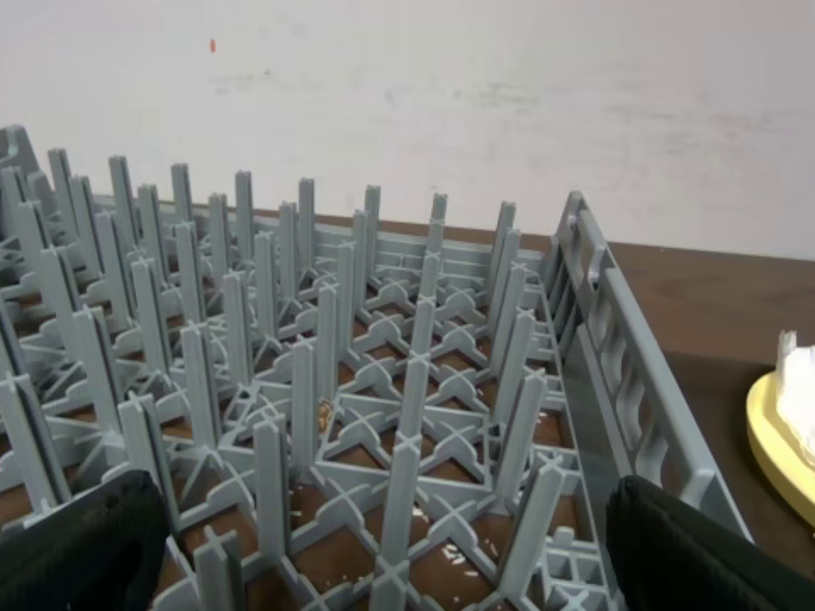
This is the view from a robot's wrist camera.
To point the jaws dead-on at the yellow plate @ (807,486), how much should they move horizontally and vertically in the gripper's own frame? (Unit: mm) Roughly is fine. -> 234 right / 151 down
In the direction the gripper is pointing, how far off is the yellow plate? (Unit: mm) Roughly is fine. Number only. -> 158
